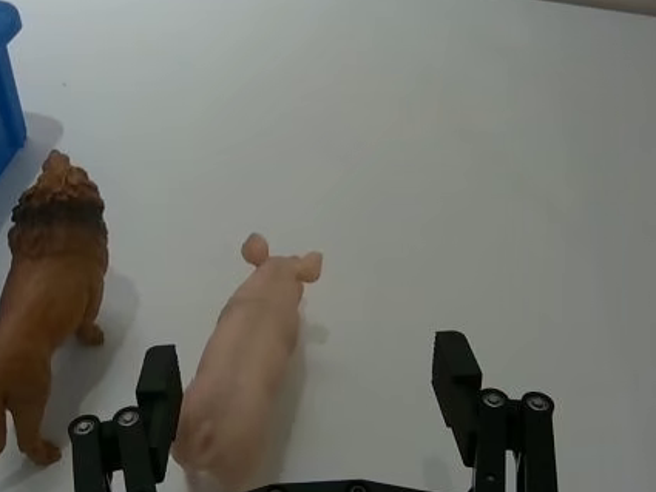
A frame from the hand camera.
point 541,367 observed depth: 26.3 centimetres
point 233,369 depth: 19.9 centimetres
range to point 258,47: 39.9 centimetres
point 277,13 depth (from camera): 42.8 centimetres
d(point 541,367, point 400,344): 5.9 centimetres
